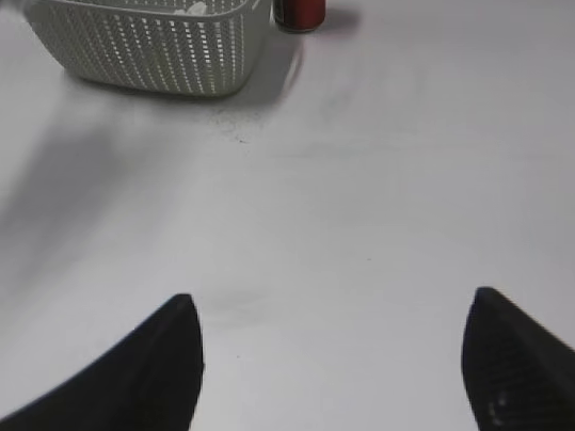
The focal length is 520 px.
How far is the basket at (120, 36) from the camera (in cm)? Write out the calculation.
Physical span ≈ 18.2 cm
Edges: (42, 42), (262, 42)
Apparent span = 262 - 42 = 220 px
Depth = focal length * physical span / apparent span = 520 * 18.2 / 220 = 43.0 cm
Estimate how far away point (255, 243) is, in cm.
37.4
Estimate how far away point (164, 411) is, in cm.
9.7
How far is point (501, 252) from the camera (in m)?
0.366
